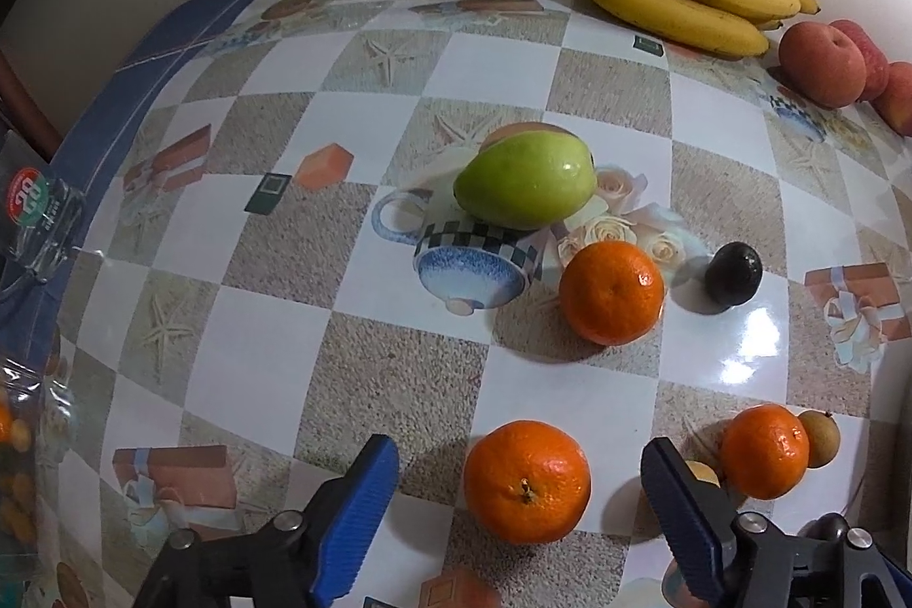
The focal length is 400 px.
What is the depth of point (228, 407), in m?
0.140
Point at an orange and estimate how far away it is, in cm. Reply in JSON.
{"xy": [526, 478], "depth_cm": 10.8}
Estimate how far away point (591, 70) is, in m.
0.194
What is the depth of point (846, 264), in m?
0.170
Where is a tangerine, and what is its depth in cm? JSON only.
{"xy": [765, 448], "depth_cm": 11.6}
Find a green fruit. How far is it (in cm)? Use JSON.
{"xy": [533, 179], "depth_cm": 13.7}
